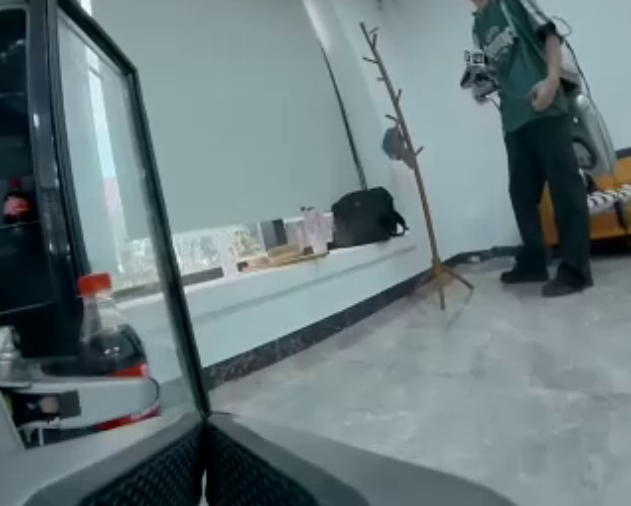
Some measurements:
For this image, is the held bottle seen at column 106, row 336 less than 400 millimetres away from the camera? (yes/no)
Yes

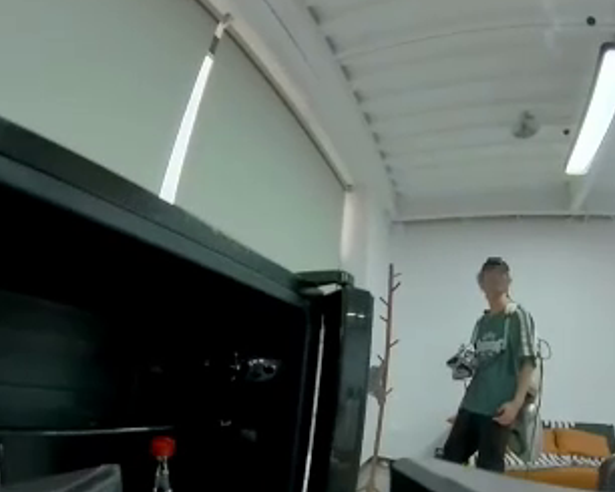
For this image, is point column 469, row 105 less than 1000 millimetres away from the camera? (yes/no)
No

